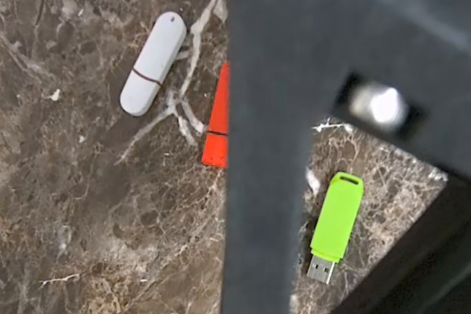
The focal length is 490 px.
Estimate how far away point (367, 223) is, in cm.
26.7
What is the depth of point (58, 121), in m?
0.298
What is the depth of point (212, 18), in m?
0.290
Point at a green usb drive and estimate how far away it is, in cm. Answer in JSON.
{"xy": [345, 187], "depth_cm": 26.2}
